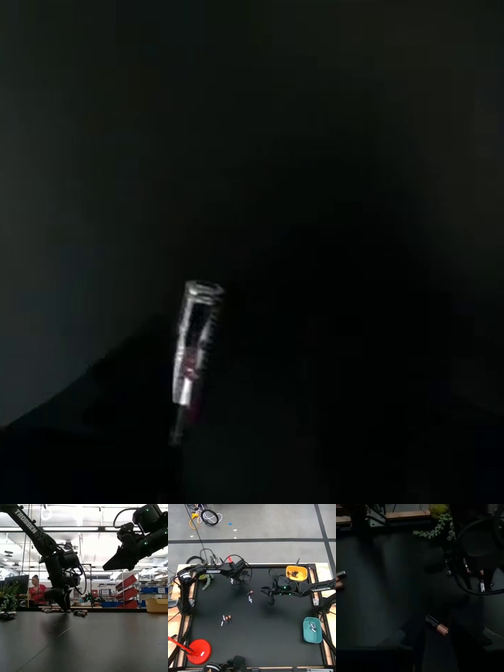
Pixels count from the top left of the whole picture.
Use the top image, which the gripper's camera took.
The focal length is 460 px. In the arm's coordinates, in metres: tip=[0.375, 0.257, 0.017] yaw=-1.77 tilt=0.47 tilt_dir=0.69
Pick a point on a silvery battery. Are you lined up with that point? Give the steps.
Silvery battery: at (198, 336)
Going straight down, the gripper lands at: (237, 328)
Gap right in the picture ≈ -0.010 m
Gap up in the picture ≈ -0.003 m
Picture right, in the arm's axes = (cos(yaw), sin(yaw)) = (cos(-1.77), sin(-1.77)) = (-0.198, -0.980)
Picture up, in the arm's axes = (-sin(yaw), cos(yaw)) = (0.980, -0.198)
Move = gap right * picture right + gap up * picture up = -0.010 * (-0.198, -0.980) + (-0.003) * (0.980, -0.198) = (-0.001, 0.010) m
New position = tip + move = (0.375, 0.257) + (-0.001, 0.010) = (0.374, 0.267) m
Length of the move = sqrt((-0.001)^2 + 0.010^2) = 0.010 m
Lined up (within 0.02 m)? 0.010 < 0.02, so yes
